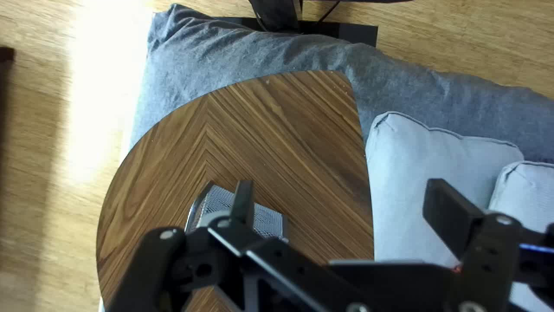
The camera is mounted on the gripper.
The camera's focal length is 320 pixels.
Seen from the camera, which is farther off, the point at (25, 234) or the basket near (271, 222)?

The point at (25, 234).

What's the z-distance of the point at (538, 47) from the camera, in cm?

117.6 centimeters.

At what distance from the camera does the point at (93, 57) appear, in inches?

56.1 inches.

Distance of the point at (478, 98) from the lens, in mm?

858 millimeters.

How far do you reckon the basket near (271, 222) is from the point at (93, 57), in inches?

56.1 inches.

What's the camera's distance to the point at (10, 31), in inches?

57.1 inches.

